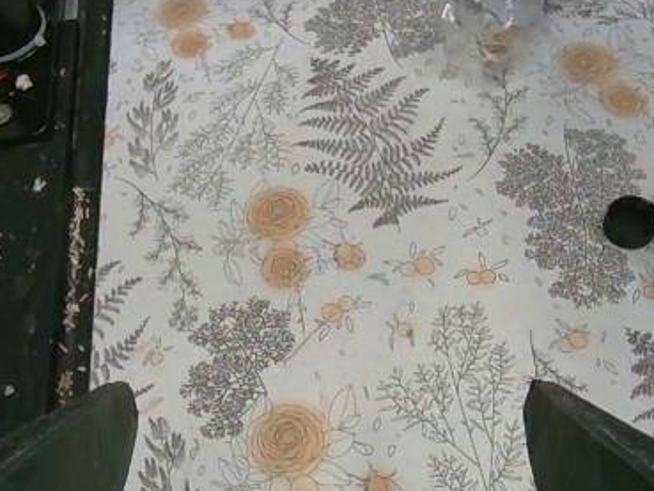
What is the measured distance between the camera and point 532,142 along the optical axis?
45.0cm

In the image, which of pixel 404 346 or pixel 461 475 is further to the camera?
pixel 404 346

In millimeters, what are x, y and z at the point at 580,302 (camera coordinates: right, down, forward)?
(141, 32, 384)

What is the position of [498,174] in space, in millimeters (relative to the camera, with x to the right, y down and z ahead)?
(107, -44, 438)

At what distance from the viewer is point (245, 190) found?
0.450 metres

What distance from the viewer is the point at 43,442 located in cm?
10.4

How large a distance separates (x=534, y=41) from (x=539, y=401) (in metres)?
0.416

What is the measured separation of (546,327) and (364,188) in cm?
14.1

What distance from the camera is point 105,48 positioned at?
1.783ft

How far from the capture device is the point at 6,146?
1.630 ft

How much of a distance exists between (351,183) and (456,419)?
0.166 m

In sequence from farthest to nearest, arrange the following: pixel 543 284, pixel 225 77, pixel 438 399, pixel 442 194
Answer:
1. pixel 225 77
2. pixel 442 194
3. pixel 543 284
4. pixel 438 399

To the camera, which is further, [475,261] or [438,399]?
[475,261]

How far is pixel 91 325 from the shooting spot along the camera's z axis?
420 mm

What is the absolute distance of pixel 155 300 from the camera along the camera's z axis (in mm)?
411

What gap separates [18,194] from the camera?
1.553 ft

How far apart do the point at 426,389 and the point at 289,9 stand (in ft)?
1.055

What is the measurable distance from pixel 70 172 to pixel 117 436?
383mm

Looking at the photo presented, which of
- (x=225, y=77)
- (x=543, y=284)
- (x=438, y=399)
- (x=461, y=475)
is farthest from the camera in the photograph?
(x=225, y=77)

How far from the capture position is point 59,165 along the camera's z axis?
1.594 ft

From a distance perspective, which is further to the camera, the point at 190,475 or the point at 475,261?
the point at 475,261

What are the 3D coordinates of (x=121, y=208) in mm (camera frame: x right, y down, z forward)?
(-132, -23, 452)

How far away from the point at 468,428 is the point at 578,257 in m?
0.123
